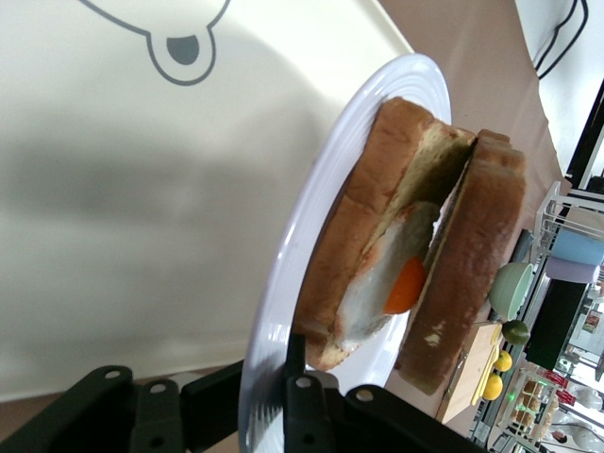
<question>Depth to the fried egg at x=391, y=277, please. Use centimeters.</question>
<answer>17.6 centimeters</answer>
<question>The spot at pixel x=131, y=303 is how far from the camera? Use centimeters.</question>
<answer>19.4 centimeters</answer>
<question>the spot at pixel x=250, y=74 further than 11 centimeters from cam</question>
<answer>Yes</answer>
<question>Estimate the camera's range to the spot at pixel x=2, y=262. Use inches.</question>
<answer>5.8 inches</answer>
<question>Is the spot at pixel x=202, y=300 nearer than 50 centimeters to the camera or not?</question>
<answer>Yes</answer>
